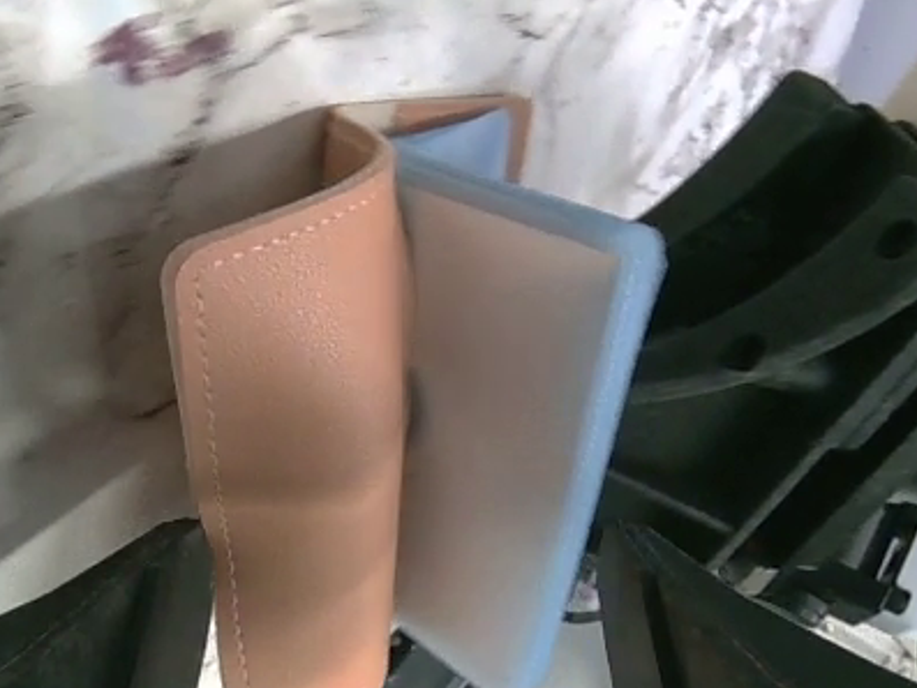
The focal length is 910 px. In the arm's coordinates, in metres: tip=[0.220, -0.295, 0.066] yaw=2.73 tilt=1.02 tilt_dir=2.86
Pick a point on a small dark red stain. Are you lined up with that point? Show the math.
Small dark red stain: pixel (132, 49)
Going straight down, the gripper lands at: (325, 504)
Error right in the picture ≈ 0.010 m, after correcting for the viewing angle (in raw pixels, the point is left of the landing spot)
Error up in the picture ≈ 0.068 m
Picture right, in the arm's axes = (cos(yaw), sin(yaw)) = (cos(2.73), sin(2.73)) = (-0.916, 0.400)
Picture up, in the arm's axes = (-sin(yaw), cos(yaw)) = (-0.400, -0.916)
Move = error right × picture right + error up × picture up = 0.010 × (-0.916, 0.400) + 0.068 × (-0.400, -0.916) = (-0.036, -0.058) m
New position = tip + move = (0.220, -0.295) + (-0.036, -0.058) = (0.184, -0.353) m
Distance to move = √((-0.036)² + (-0.058)²) = 0.068 m
Lined up (within 0.02 m)? 0.068 ≥ 0.02, so no
